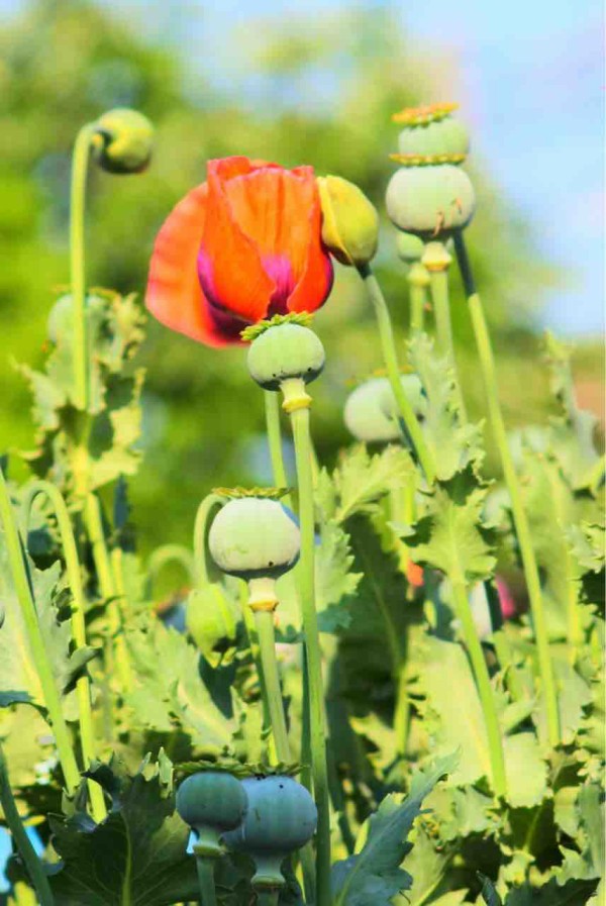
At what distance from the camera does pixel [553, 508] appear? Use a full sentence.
The camera sees pixel [553, 508] at a depth of 1223 mm.
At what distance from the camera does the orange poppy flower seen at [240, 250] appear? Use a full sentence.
The camera sees the orange poppy flower seen at [240, 250] at a depth of 1038 mm.
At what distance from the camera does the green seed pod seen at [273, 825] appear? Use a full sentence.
The camera sees the green seed pod seen at [273, 825] at a depth of 849 mm.
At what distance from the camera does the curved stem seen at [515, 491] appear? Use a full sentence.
The camera sees the curved stem seen at [515, 491] at a depth of 1091 mm.
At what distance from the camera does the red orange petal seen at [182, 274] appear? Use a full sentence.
The camera sees the red orange petal seen at [182, 274] at a depth of 1101 mm.
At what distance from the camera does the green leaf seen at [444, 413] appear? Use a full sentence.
The camera sees the green leaf seen at [444, 413] at a depth of 1056 mm.
